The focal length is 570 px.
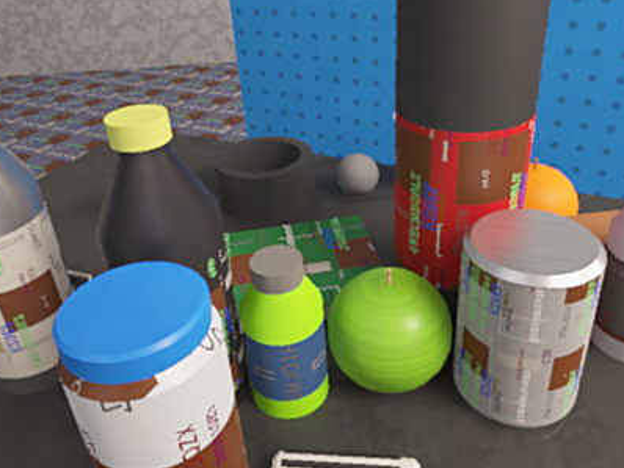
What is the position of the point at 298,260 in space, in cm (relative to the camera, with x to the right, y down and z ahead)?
(-0.7, 1.5, 32.3)

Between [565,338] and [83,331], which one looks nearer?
[83,331]

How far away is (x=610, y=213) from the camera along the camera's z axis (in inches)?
16.73

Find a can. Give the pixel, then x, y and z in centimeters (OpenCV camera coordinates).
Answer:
(526, 315), at (11.0, 4.1, 29.3)

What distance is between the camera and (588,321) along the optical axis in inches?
11.98

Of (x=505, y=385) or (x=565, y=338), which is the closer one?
(x=565, y=338)

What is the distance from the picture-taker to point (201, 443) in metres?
0.253

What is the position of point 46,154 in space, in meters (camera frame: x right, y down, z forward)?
(-1.126, -0.341, 2.438)

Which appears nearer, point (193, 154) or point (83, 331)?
point (83, 331)

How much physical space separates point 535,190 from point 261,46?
64.8 centimetres

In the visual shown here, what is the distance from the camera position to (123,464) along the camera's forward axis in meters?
0.246

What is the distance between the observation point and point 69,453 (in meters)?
0.350

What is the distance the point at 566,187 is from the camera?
0.455m

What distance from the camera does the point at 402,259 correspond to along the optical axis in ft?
1.333

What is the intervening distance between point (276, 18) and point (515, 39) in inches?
27.40

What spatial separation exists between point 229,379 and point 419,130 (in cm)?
17.9

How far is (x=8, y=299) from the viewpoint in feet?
1.158

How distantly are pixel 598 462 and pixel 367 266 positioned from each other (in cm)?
20.4
